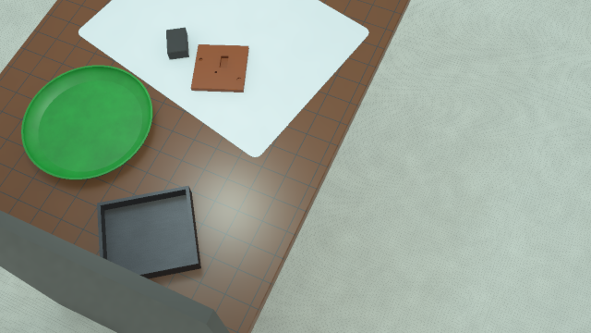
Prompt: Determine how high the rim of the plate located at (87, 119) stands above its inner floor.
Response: around 0.8 inches

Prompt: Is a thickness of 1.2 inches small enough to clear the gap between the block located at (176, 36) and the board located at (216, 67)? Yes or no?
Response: no

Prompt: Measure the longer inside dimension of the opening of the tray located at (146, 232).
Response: around 6.3 inches

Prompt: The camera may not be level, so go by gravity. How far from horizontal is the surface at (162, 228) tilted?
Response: around 0°

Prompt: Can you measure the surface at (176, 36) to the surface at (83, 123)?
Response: around 10.4 inches

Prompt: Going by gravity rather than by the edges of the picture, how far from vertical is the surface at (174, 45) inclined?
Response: around 90°

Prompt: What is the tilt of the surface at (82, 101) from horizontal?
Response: around 0°

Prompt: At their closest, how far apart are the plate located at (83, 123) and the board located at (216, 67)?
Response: around 3.3 inches

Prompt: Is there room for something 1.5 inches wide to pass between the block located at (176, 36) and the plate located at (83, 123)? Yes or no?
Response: yes

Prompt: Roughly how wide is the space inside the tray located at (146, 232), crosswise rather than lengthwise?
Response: around 5.5 inches

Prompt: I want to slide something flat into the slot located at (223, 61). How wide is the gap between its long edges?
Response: around 0.6 inches

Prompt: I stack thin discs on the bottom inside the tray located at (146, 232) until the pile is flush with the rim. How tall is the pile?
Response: around 1.0 inches

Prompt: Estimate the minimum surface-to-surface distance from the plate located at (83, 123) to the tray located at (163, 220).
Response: around 2.3 inches

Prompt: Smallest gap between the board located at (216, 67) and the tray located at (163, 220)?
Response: around 8.9 inches

